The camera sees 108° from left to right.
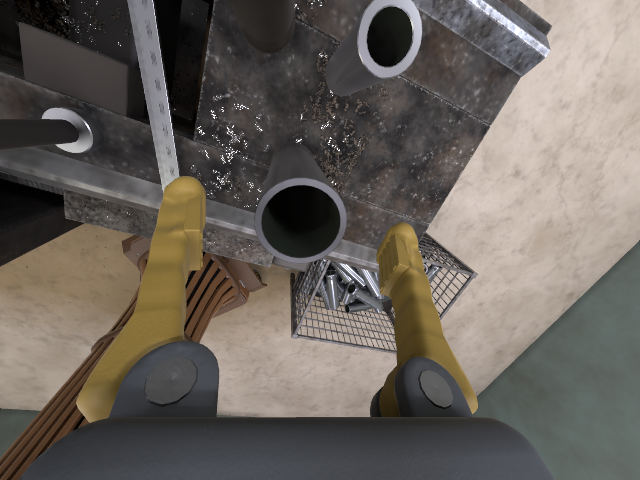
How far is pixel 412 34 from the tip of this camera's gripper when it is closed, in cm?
13.0

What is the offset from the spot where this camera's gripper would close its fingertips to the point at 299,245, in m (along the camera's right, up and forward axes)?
(-0.002, -0.014, 0.013)

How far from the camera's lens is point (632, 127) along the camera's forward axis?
1262 mm

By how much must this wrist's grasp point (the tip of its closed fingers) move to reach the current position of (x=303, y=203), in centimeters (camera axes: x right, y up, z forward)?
(-0.5, 2.4, 8.5)

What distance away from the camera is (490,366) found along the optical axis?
215.7 centimetres

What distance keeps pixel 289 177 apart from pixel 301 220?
0.230ft

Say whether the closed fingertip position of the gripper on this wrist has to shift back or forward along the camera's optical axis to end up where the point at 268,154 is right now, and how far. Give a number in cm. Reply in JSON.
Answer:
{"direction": "forward", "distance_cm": 14.5}

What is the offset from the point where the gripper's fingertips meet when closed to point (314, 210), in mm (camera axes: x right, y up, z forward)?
(6, 14, 56)

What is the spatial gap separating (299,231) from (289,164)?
4.6cm

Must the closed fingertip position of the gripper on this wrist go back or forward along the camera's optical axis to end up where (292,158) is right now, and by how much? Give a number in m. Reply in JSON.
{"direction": "forward", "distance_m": 0.035}

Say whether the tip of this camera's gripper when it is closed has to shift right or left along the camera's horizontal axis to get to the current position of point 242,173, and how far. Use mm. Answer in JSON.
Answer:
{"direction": "left", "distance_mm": 84}

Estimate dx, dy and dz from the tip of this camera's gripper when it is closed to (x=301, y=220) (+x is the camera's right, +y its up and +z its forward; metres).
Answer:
(-0.004, 0.005, 0.050)

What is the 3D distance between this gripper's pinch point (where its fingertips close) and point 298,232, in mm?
31

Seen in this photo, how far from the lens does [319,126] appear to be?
0.273 metres

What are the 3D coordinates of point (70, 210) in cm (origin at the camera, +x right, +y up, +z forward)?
(-35.3, 4.2, 33.1)

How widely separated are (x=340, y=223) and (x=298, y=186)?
0.163 m

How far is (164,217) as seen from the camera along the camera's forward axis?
0.301ft

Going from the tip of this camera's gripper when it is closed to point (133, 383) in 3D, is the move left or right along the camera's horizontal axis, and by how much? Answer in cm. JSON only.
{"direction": "left", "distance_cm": 2.6}

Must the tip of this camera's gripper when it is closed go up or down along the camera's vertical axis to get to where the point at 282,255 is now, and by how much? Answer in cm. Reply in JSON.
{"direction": "down", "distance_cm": 1.9}

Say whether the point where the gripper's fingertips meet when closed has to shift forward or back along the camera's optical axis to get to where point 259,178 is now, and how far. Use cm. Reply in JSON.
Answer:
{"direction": "forward", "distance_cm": 15.6}
